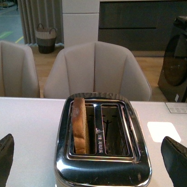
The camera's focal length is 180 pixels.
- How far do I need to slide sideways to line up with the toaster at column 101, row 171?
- Approximately 3.5cm right.
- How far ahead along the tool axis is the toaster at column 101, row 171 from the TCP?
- Roughly 9.7cm.
